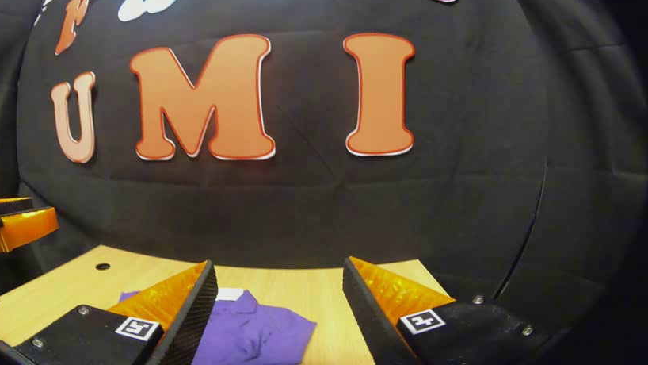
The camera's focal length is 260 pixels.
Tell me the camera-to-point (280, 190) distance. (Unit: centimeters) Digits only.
57.5

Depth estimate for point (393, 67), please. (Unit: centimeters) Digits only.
47.0

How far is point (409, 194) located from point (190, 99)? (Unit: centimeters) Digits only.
56.9

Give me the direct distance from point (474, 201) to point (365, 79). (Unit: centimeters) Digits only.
48.0

